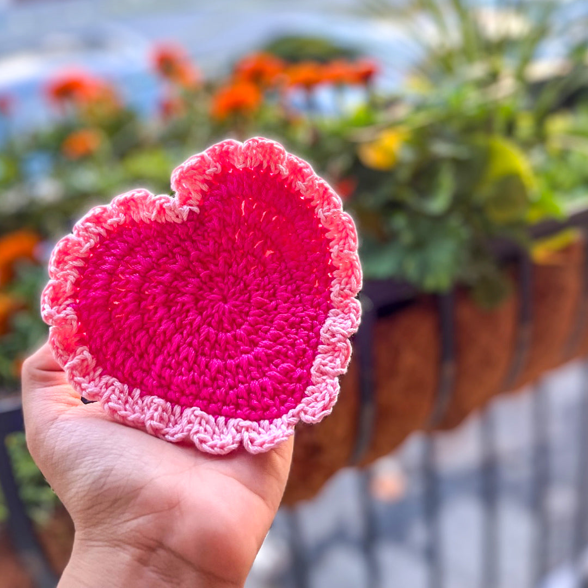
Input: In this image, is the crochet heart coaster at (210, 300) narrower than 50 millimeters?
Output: no
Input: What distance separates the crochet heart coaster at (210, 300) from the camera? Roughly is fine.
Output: 345 millimeters
